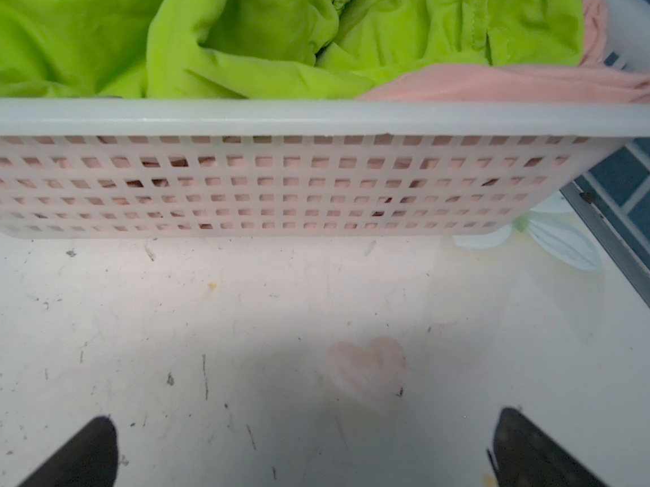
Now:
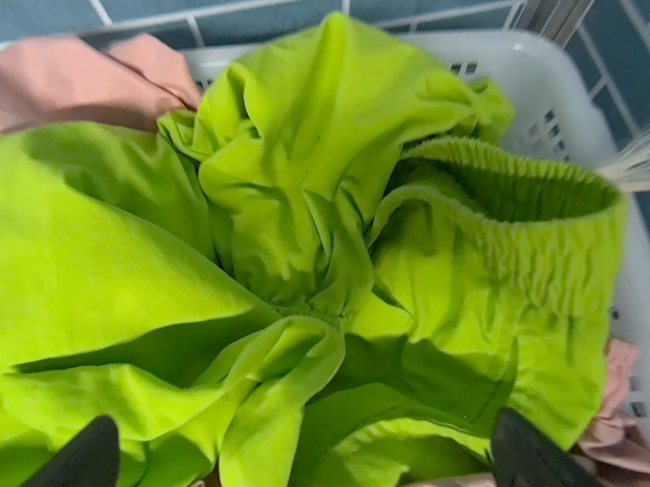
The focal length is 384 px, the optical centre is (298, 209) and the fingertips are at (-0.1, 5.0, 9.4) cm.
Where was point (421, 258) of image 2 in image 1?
[384, 14]
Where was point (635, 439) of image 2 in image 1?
[620, 68]
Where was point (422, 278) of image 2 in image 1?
[386, 31]
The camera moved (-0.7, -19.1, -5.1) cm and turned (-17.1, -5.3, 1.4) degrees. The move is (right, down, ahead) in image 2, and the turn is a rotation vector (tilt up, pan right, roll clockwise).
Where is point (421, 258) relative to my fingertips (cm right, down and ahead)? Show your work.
In image 1: (384, 14)
Lens distortion: small
Without the rotation = (384, 14) rotated by (17.1, 5.3, -1.4) degrees = (441, -175)
Shift in y = -175 - 258 = -433 px
Pixels from centre = -175 - 209 = -384 px
Depth = (focal length * move down - pixels from centre * move ahead) / shift = (384 * (-19.1) - (-384) * (-5.1)) / (-433) = (-7334.4 - 1958.4) / (-433) = -9292.8 / (-433) = 21.5 cm
Right of the camera = (x - centre x) * depth / focal length = (421 - 298) * 21.5 / 384 = 6.9 cm
Down from the camera = (y - centre y) * depth / focal length = (258 - 209) * 21.5 / 384 = 2.7 cm
Offset = (right, down, depth) - fingertips = (6.9, 2.7, 21.5) - (-0.1, 5.0, 9.4) = (7.0, -2.3, 12.1) cm
If I closed now, would that point be between the fingertips? no
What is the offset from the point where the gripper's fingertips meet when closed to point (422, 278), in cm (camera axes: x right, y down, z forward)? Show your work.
In image 1: (386, 31)
Lens distortion: small
Without the rotation = (386, 31) rotated by (17.1, 5.3, -1.4) degrees = (442, -149)
Shift in y = -149 - 278 = -427 px
Pixels from centre = -149 - 209 = -358 px
Depth = (focal length * move down - pixels from centre * move ahead) / shift = (384 * (-19.1) - (-358) * (-5.1)) / (-427) = (-7334.4 - 1825.8) / (-427) = -9160.2 / (-427) = 21.5 cm
Right of the camera ≈ 6.9 cm
Down from the camera ≈ 3.6 cm
Offset = (right, down, depth) - fingertips = (6.9, 3.6, 21.5) - (-0.1, 5.0, 9.4) = (7.0, -1.4, 12.1) cm
If I closed now, would that point be between the fingertips? no
